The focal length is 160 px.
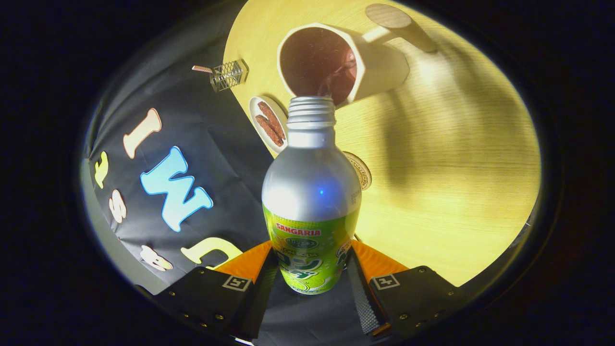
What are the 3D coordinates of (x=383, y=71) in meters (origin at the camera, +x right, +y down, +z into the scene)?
(0.050, -0.087, 0.077)

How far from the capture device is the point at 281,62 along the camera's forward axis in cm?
10.2

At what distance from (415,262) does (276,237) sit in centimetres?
45.6

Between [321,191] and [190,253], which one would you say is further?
[190,253]

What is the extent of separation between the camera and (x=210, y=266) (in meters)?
0.535

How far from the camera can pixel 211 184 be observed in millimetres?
558

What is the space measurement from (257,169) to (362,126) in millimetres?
519

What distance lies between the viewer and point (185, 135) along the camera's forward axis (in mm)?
493

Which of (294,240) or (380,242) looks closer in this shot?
(294,240)

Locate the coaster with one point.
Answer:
[359, 169]

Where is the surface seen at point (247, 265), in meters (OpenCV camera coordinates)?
(-0.047, 0.071, 0.090)

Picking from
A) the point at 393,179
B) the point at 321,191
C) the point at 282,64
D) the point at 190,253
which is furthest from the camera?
the point at 190,253

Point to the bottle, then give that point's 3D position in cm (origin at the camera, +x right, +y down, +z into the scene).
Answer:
(311, 192), at (-0.1, 0.7, 7.5)

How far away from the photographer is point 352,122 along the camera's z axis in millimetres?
231

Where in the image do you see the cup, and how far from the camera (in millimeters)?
(336,62), 128 millimeters

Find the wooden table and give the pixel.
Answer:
[456, 158]

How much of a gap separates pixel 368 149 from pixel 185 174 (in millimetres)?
686

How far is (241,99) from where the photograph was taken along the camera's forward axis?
1.560 ft

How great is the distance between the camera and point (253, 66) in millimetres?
277

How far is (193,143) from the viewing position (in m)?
0.516

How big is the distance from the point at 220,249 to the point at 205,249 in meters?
0.081
